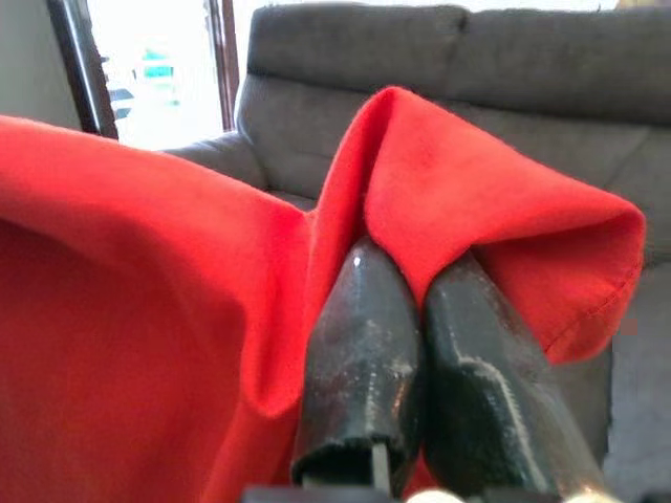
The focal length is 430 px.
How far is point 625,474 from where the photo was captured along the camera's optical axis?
42.3 centimetres

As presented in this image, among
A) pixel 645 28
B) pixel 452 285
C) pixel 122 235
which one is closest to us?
pixel 452 285

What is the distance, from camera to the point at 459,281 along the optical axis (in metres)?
0.06

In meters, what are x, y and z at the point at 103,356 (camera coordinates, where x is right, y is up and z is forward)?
(-0.060, -0.029, 0.110)

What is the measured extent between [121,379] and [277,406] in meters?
0.06

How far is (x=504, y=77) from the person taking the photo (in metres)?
0.84

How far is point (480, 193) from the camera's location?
73 millimetres

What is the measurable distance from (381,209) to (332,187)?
14 millimetres

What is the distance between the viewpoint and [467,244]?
67 millimetres

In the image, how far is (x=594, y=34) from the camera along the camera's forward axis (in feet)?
2.55

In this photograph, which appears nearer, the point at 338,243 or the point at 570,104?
the point at 338,243

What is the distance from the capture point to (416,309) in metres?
0.06

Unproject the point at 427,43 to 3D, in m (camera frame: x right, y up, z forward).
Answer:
(0.198, 0.440, 0.923)

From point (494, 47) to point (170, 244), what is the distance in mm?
929

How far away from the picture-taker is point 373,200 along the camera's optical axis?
3.06 inches

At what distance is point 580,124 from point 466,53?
0.882 feet

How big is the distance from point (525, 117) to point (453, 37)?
23.6 centimetres

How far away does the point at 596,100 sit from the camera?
2.590 ft

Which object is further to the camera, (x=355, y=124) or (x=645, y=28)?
(x=645, y=28)

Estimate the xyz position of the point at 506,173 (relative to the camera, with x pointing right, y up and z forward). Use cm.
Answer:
(3.0, 1.3, 7.6)

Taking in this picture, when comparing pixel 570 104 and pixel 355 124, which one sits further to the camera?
pixel 570 104

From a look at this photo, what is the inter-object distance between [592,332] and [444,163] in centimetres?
4.5

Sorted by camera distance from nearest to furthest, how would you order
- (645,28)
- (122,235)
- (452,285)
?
1. (452,285)
2. (122,235)
3. (645,28)
